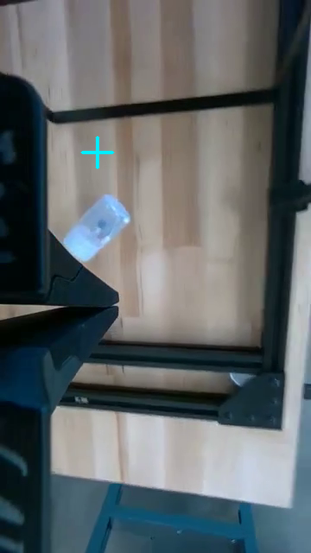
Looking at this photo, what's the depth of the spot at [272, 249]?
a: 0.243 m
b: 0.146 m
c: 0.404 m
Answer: a
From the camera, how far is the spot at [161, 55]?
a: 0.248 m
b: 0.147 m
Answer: a
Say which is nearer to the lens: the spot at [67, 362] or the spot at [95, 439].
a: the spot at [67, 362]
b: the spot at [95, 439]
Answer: a
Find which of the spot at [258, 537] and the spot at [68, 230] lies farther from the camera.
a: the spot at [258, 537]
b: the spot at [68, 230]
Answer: a
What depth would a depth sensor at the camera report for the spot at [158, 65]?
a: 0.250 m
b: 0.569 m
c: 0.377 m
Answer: a
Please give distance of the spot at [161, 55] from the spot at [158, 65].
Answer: 0.008 m
